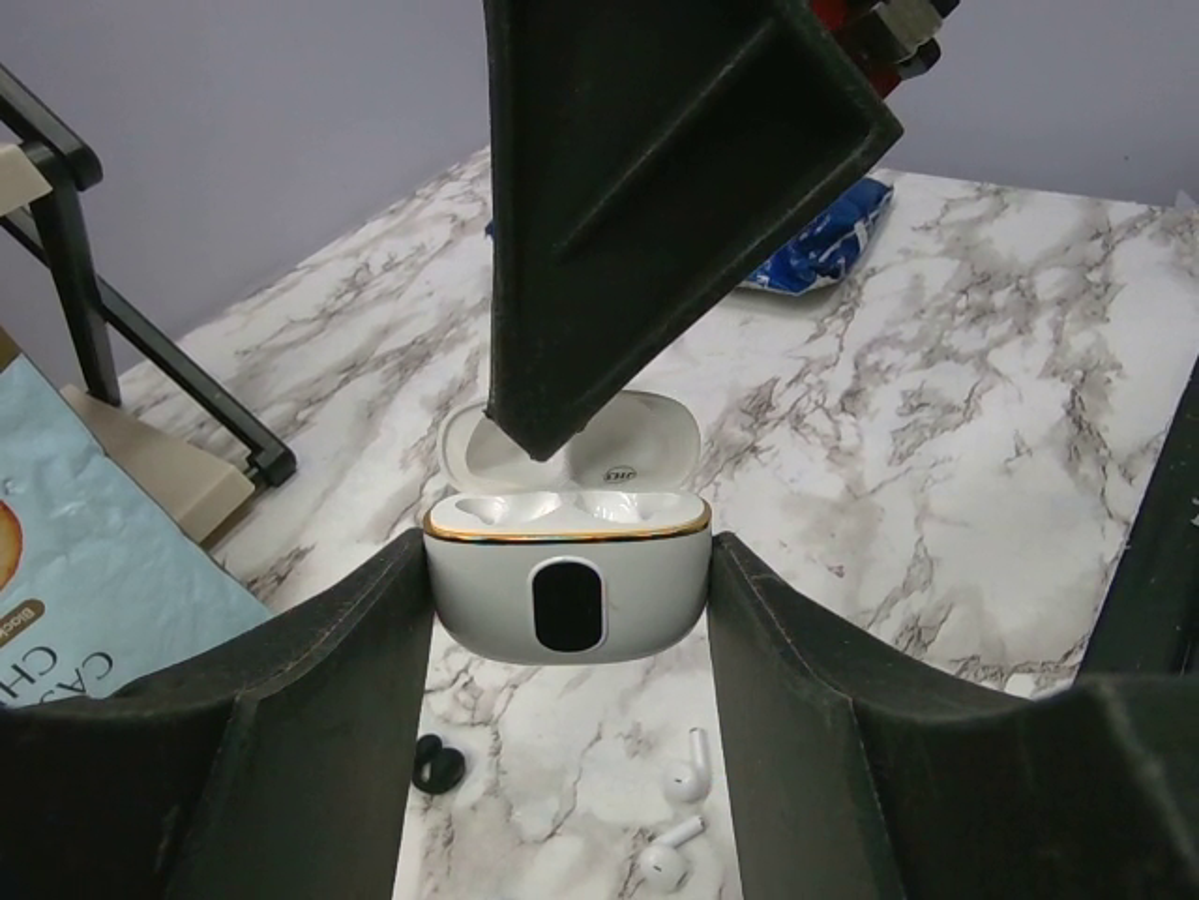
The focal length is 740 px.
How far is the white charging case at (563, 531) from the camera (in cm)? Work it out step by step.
Physical size ≈ 5.0 cm
Endpoints: (426, 542), (708, 520)
Size in the image = √((708 − 426)² + (542 − 520)²) = 283 px
Depth = focal length × physical size ÷ size in the image = 740 × 5.0 ÷ 283 = 13.1 cm
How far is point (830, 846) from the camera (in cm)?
6.8
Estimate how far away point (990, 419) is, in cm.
42.0
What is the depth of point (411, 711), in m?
0.12
